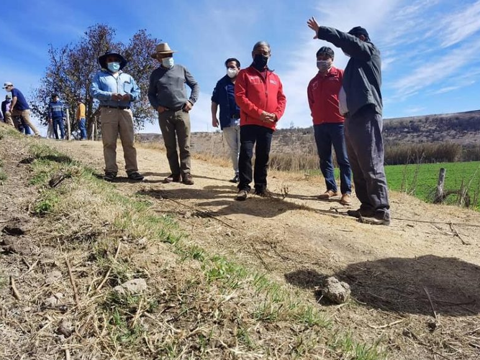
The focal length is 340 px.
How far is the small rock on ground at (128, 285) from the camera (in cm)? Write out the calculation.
Endpoints: (113, 289), (146, 284)
Physical span ~ 20.3 cm
Span in the image = sqrt((146 - 113)**2 + (289 - 284)**2) = 33 px
Distance = focal length * physical span / span in the image = 340 * 20.3 / 33 = 209.2 cm
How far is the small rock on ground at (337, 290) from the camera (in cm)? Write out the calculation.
Endpoints: (323, 284), (349, 297)
Physical span ~ 23.0 cm
Span in the image = sqrt((349 - 323)**2 + (297 - 284)**2) = 29 px
Distance = focal length * physical span / span in the image = 340 * 23.0 / 29 = 269.7 cm
